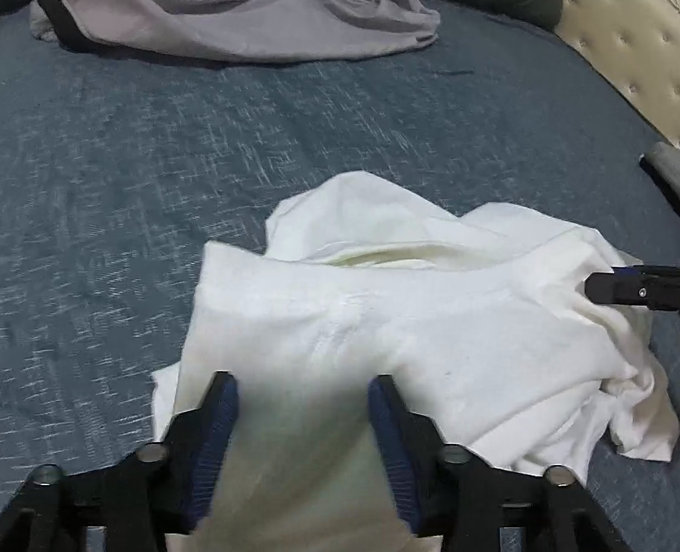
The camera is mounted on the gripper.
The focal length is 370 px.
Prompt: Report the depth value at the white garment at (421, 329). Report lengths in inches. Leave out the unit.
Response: 5.7

